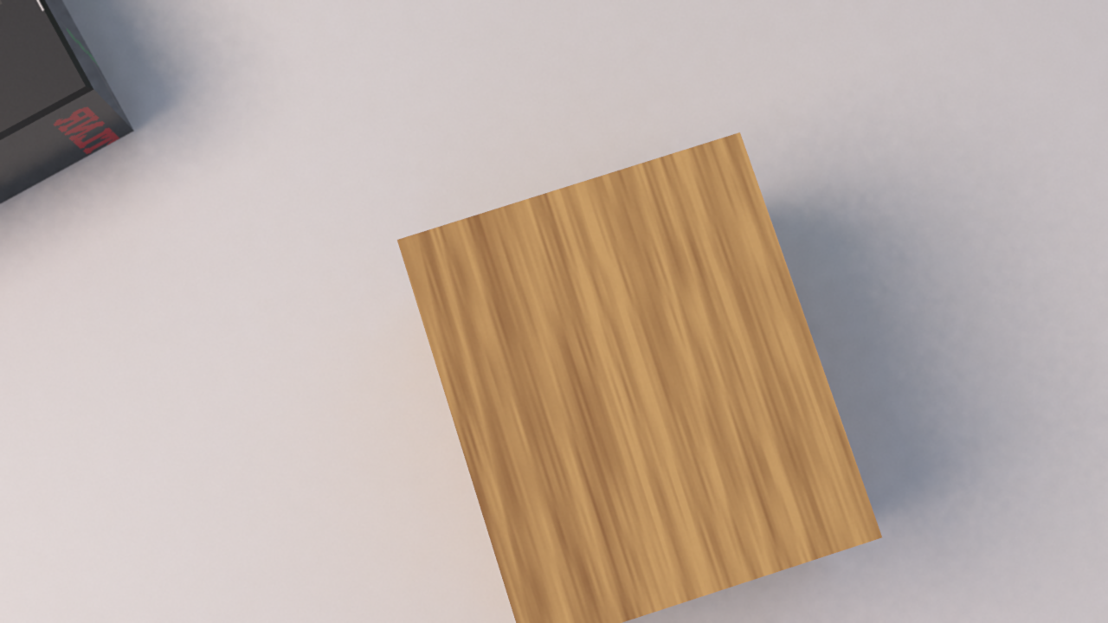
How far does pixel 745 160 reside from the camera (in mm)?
224

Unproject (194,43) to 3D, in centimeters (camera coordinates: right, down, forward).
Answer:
(-6.2, -4.6, 27.4)

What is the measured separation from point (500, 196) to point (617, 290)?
0.054m

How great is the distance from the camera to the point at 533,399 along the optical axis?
0.716ft

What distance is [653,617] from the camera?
10.14 inches

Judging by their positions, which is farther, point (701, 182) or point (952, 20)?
point (952, 20)

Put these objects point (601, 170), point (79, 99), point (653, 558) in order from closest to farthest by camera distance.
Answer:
point (653, 558) → point (79, 99) → point (601, 170)

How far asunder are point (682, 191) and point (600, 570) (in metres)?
0.054

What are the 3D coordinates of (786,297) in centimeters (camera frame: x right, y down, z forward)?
(3.2, -0.2, 22.0)

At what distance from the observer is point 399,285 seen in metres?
0.267

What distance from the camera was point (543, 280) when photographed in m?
0.221

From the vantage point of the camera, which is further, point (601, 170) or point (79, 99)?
point (601, 170)

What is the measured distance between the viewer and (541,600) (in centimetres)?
21.4

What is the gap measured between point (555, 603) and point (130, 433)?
88 mm

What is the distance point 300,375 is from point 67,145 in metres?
0.054

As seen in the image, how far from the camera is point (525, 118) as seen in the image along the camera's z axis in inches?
10.68

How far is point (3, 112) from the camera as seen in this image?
24.6 centimetres

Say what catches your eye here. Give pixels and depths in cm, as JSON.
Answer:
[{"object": "block", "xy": [637, 389], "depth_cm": 21.8}]
